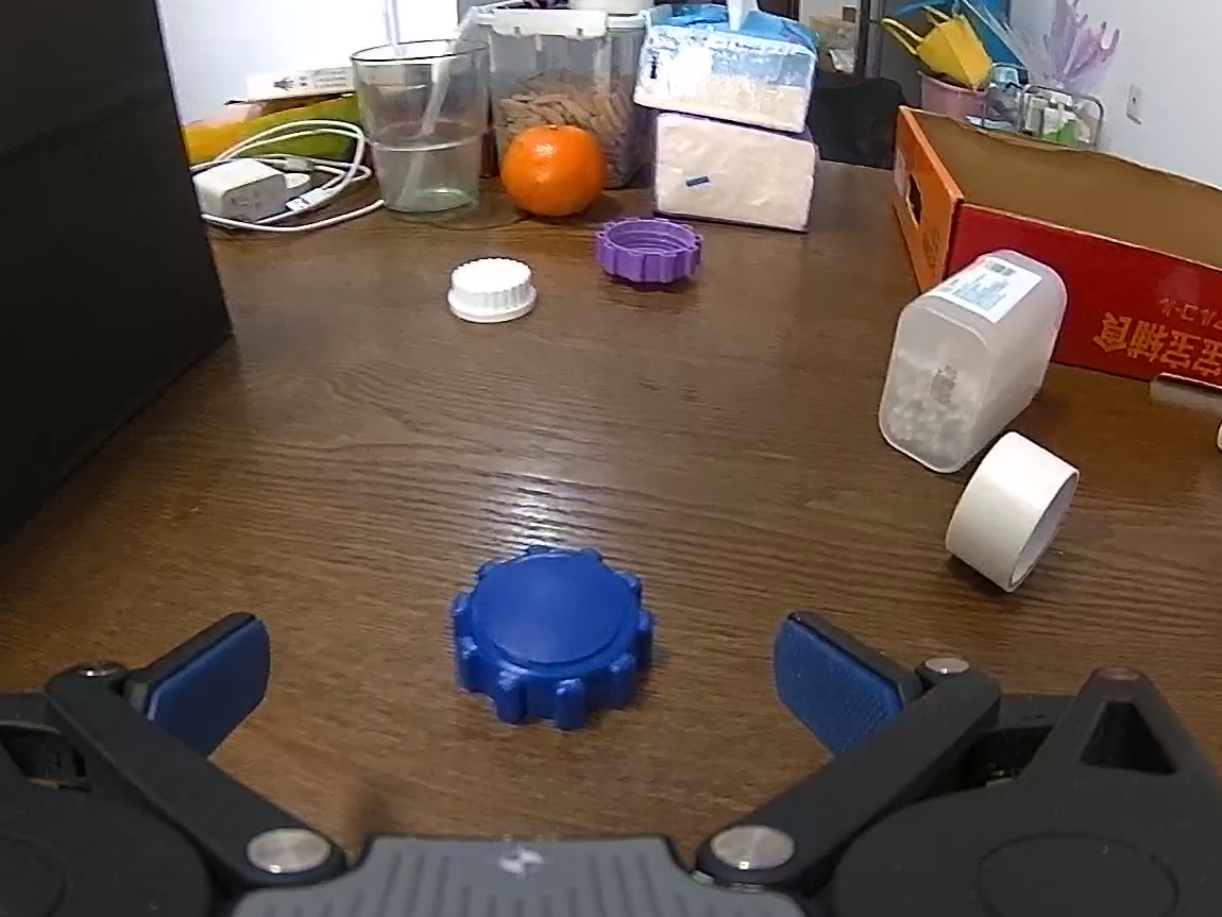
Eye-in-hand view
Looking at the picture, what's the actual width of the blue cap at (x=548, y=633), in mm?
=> about 53mm
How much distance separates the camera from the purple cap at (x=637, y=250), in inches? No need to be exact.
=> about 16in
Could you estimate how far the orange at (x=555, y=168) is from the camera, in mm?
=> about 467mm
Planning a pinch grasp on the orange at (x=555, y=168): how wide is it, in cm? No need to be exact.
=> about 6cm
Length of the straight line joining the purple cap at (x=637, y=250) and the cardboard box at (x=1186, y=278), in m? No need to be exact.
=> about 0.29m
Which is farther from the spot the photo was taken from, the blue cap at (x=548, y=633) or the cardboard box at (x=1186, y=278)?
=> the cardboard box
